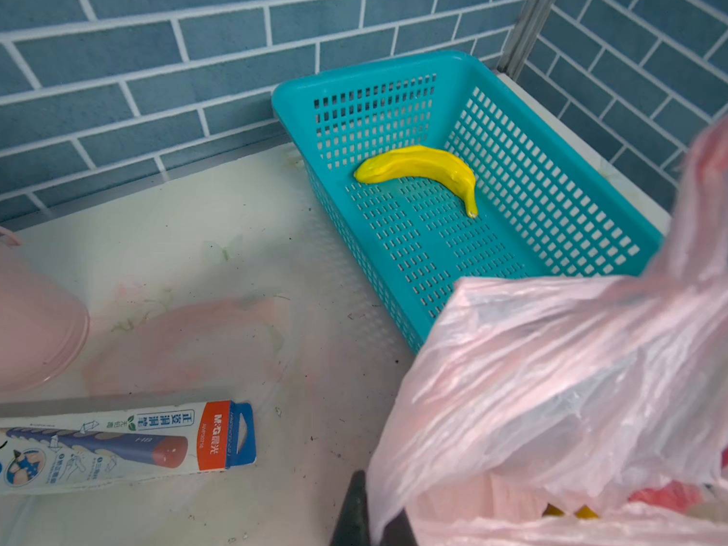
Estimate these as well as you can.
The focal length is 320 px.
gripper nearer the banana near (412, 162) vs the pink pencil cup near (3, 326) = pink pencil cup
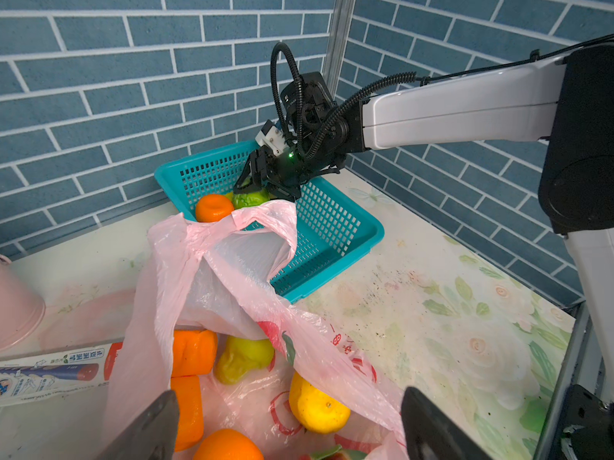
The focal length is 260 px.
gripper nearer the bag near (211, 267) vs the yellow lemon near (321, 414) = bag
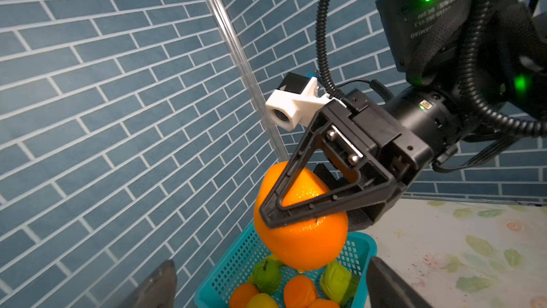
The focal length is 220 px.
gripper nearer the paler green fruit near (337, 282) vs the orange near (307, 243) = orange
